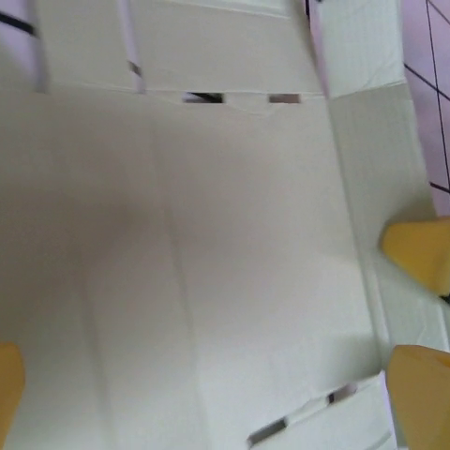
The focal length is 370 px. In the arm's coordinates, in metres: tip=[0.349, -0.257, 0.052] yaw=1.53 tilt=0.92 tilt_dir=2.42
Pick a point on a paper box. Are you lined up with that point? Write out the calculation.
Paper box: pixel (175, 257)
Where the gripper would land if it went straight down: (123, 346)
Offset right in the picture ≈ 0.021 m
Offset up in the picture ≈ 0.033 m
Picture right, in the arm's axes = (cos(yaw), sin(yaw)) = (cos(1.53), sin(1.53)) = (0.041, 0.999)
Picture up, in the arm's axes = (-sin(yaw), cos(yaw)) = (-0.999, 0.041)
Move = offset right · picture right + offset up · picture up = 0.021 · (0.041, 0.999) + 0.033 · (-0.999, 0.041) = (-0.032, 0.022) m
Target = tip + move = (0.349, -0.257) + (-0.032, 0.022) = (0.317, -0.235) m
Length of the move = √((-0.032)² + 0.022²) = 0.039 m
Lined up (within 0.02 m)? 0.039 ≥ 0.02, so no
